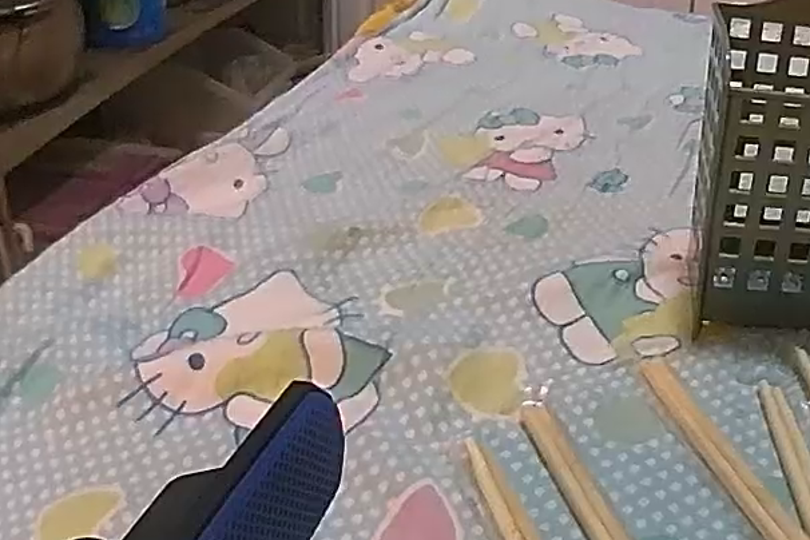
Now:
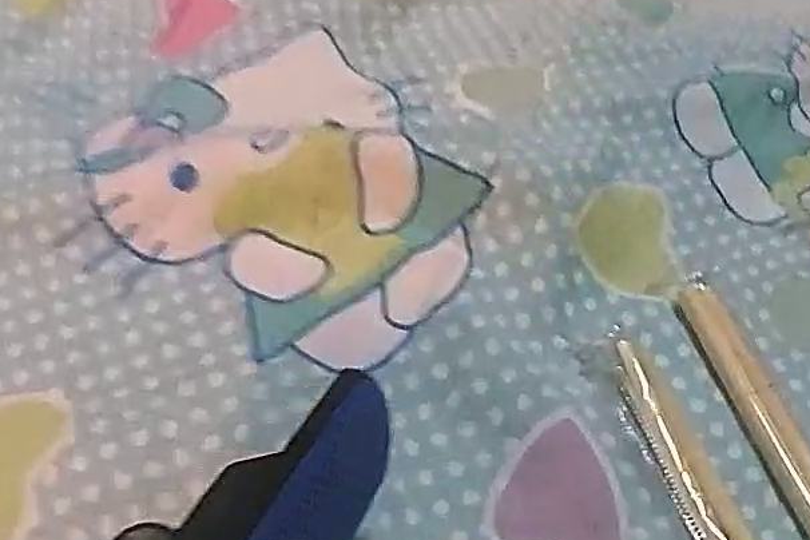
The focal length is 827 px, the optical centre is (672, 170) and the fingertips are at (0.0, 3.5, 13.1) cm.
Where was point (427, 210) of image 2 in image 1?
[350, 373]
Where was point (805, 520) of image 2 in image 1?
out of view
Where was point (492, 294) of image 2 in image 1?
[389, 420]
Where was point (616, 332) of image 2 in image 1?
[471, 436]
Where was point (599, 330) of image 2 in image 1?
[461, 437]
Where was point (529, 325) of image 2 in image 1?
[414, 436]
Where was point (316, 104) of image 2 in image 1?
[284, 318]
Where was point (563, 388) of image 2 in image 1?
[429, 469]
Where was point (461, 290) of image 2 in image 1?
[368, 418]
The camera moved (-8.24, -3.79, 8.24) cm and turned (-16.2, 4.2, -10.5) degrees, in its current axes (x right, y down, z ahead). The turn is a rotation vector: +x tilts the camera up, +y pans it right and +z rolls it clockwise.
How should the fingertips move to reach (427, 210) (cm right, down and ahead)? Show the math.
Match in image 1: (350, 373)
Lens distortion: too large to triangulate
Depth by eye ~ 19.3 cm
Right of the camera ~ -5.9 cm
Down from the camera ~ 1.0 cm
Offset = (right, down, depth) - fingertips = (-5.9, 1.0, 19.3) - (0.0, 3.5, 13.1) = (-5.9, -2.5, 6.2) cm
Between the fingers? no
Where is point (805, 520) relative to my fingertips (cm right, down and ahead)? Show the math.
Match in image 1: out of view, so can't triangulate
Depth by eye ~ 16.4 cm
Right of the camera ~ 2.9 cm
Down from the camera ~ 7.5 cm
Offset = (right, down, depth) - fingertips = (2.9, 7.5, 16.4) - (0.0, 3.5, 13.1) = (2.9, 4.0, 3.3) cm
Between the fingers? no
